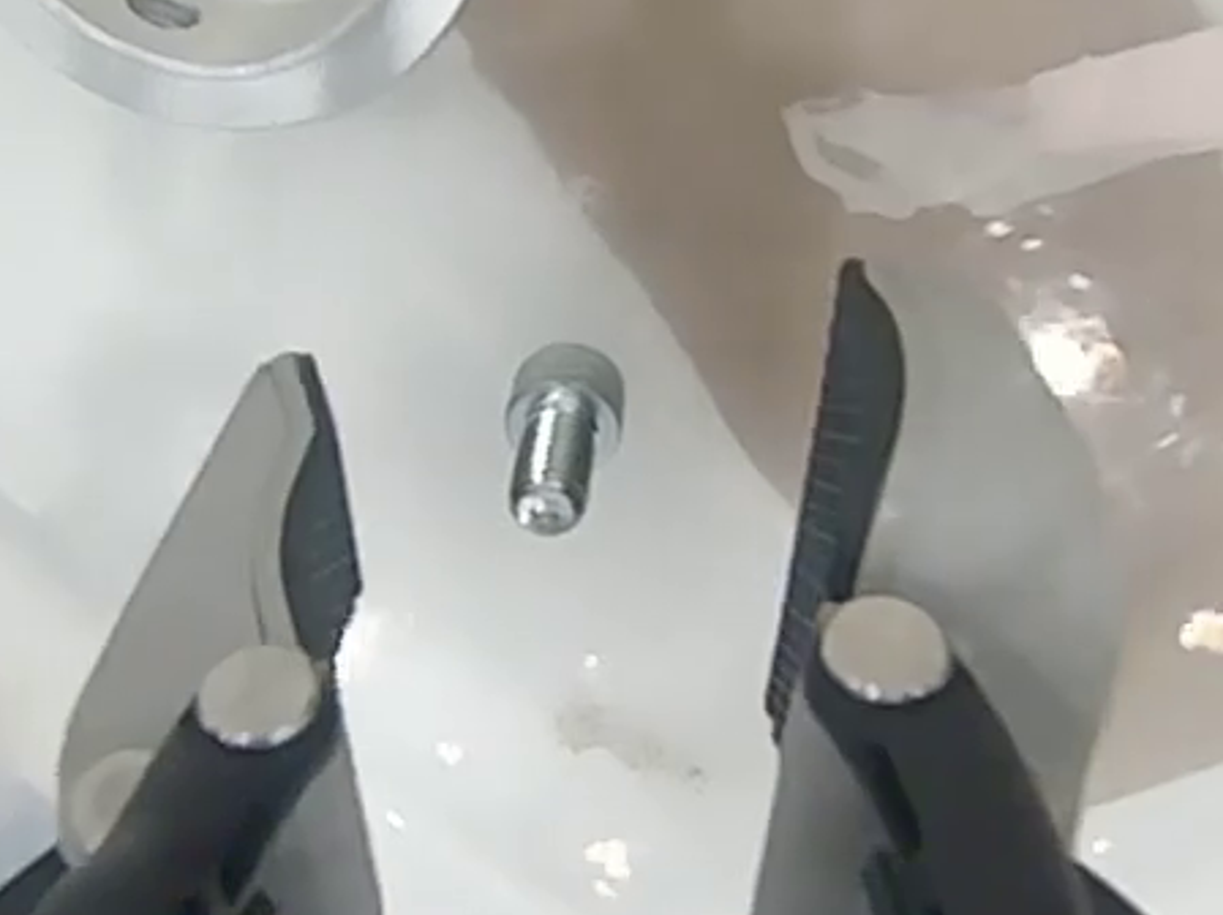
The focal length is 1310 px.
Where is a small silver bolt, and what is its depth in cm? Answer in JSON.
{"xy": [546, 447], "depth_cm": 14.0}
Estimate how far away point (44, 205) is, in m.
0.140
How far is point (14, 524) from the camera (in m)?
0.165
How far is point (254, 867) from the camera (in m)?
0.079
